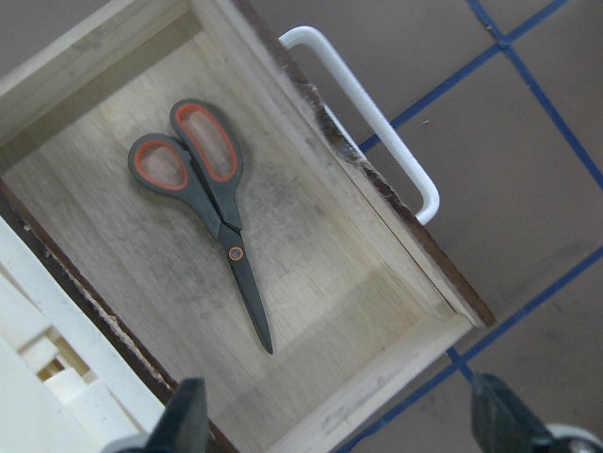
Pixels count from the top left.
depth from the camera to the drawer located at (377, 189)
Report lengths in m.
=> Approx. 0.277 m.
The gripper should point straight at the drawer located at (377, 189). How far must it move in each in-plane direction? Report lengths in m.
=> Right 0.034 m / up 0.070 m.
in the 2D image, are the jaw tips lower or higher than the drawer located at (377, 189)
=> Lower.
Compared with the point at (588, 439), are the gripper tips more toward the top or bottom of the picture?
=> Top.
